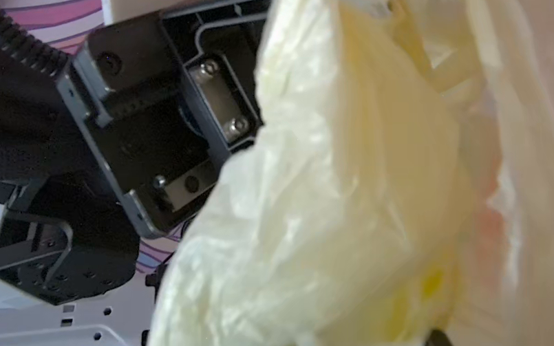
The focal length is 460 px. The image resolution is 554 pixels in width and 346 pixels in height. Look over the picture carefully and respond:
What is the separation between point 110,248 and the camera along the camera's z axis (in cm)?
27.9

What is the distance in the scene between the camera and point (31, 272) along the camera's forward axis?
0.926 feet

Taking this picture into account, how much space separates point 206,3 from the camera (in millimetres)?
150

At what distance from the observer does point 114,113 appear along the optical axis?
0.16 m

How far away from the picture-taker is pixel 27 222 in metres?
0.29

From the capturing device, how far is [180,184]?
0.575 ft

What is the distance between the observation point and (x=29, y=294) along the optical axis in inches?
11.82

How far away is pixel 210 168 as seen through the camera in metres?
0.18
